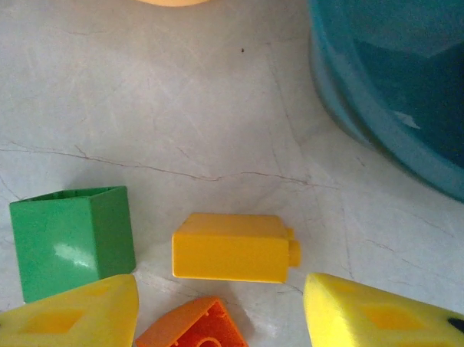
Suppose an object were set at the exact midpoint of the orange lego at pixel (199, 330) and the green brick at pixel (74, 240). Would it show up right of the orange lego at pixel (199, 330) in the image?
no
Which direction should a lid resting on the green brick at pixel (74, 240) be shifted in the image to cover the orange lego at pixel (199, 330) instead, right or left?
right
